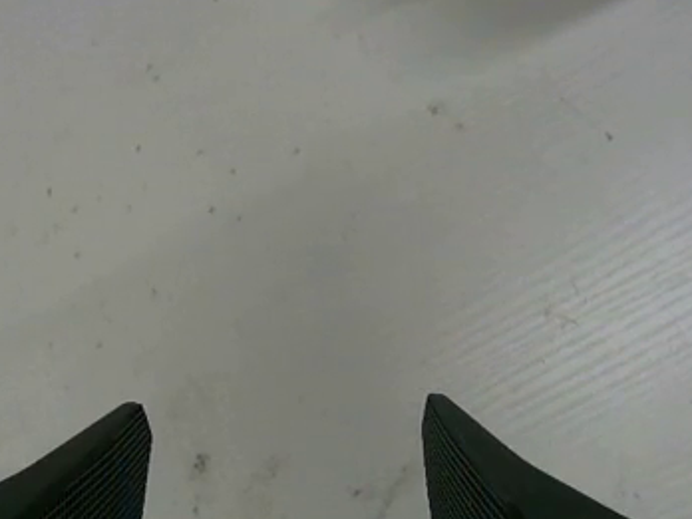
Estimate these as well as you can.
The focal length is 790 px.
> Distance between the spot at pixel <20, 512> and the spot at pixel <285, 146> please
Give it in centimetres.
26.2 centimeters
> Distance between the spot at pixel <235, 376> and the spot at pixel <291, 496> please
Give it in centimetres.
5.4 centimeters
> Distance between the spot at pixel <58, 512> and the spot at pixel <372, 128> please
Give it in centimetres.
25.2 centimeters
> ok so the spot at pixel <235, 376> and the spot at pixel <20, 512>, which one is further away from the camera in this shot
the spot at pixel <235, 376>
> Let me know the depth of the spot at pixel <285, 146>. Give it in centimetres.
33.9 centimeters
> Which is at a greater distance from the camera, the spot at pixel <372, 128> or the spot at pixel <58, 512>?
the spot at pixel <372, 128>
